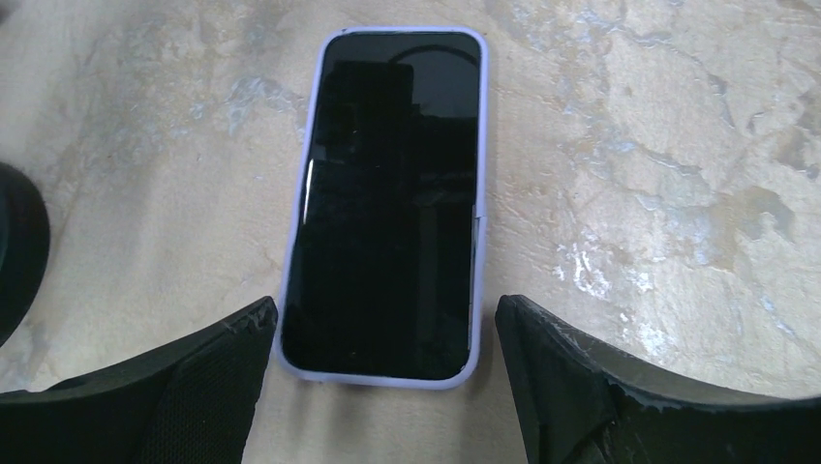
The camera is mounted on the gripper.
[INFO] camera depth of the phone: 15.9 centimetres
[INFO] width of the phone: 7.9 centimetres
